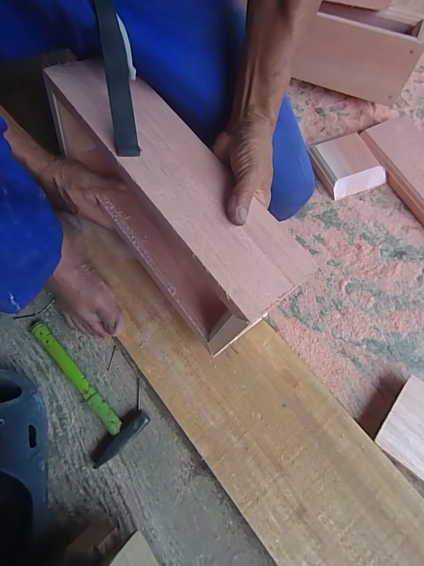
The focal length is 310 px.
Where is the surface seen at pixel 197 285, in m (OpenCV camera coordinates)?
(-0.021, 0.003, 0.425)

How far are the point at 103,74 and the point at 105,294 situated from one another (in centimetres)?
29.6

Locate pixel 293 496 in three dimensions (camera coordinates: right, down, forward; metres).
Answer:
(0.102, 0.268, 0.407)

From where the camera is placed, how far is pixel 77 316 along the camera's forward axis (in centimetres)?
46.9

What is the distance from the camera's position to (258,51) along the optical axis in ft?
1.077

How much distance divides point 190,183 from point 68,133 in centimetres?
22.4

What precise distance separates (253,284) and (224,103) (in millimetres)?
249

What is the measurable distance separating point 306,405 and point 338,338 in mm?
123

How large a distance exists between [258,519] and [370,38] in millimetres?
766

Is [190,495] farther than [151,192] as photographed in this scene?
Yes

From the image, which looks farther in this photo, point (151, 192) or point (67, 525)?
point (67, 525)

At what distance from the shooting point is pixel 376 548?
15.40 inches

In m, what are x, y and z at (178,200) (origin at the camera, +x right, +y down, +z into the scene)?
(-0.037, -0.090, 0.330)

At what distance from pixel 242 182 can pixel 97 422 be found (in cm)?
39.9

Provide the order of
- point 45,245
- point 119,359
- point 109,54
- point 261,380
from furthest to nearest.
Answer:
1. point 119,359
2. point 261,380
3. point 45,245
4. point 109,54

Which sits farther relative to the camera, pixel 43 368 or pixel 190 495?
pixel 43 368

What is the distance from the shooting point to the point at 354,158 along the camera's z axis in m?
0.583

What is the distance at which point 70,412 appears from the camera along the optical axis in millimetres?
470

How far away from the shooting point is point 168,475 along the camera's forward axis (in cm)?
44.3

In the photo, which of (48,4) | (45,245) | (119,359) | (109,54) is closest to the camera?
(48,4)

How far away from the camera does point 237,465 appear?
1.369 ft

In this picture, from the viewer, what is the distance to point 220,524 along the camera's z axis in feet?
1.397

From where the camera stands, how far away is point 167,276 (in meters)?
0.423
